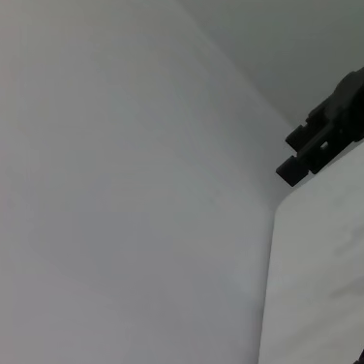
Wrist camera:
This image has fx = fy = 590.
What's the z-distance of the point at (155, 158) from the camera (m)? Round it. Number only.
0.63

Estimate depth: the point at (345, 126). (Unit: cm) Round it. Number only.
49

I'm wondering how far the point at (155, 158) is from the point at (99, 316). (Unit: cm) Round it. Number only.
23

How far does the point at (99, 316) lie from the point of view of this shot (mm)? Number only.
443

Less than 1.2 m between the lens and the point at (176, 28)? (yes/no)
yes

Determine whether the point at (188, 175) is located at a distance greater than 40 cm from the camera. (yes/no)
yes

